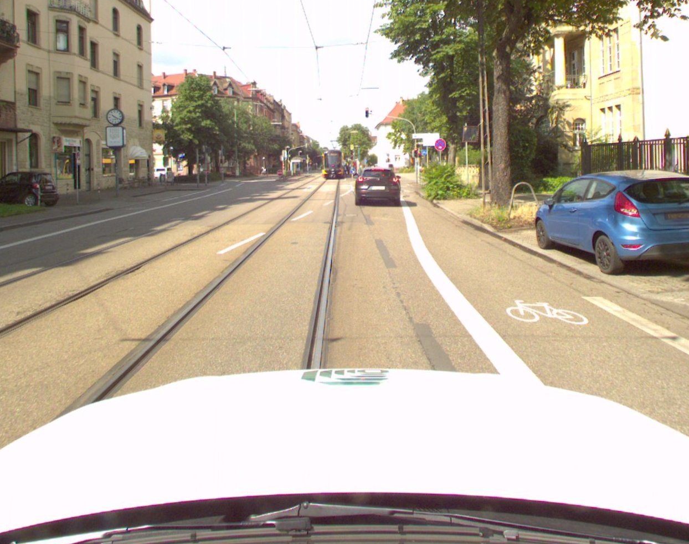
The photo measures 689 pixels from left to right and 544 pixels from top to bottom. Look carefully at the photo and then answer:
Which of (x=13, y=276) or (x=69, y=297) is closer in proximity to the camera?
(x=69, y=297)

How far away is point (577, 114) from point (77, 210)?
26775 mm

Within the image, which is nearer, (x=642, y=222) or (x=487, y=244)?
(x=642, y=222)

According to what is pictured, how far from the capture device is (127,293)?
6889 millimetres

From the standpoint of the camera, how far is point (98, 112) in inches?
1451

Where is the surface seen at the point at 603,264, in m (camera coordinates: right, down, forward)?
(3.81, -0.15, 8.08)

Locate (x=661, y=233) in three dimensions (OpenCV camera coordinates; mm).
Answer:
(4307, -551, 7392)

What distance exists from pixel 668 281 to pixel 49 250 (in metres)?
10.9

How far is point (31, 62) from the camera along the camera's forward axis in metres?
28.3

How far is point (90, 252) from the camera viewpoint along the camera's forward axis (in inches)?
411

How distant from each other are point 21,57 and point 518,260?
97.4ft

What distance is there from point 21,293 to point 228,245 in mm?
4282

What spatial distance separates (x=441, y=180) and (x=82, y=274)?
61.8 feet

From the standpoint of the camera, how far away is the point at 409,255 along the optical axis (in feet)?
30.5

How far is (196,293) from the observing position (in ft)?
22.6

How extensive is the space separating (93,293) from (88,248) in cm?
459

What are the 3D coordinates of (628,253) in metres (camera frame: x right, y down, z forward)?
(3.93, -0.29, 7.57)

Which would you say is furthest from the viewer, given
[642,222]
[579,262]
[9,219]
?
[9,219]

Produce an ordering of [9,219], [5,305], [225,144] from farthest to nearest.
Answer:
[225,144], [9,219], [5,305]

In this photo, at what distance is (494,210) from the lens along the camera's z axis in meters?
14.1

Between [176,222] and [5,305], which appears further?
[176,222]

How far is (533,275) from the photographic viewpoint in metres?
7.97

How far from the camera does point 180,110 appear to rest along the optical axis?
64518 mm
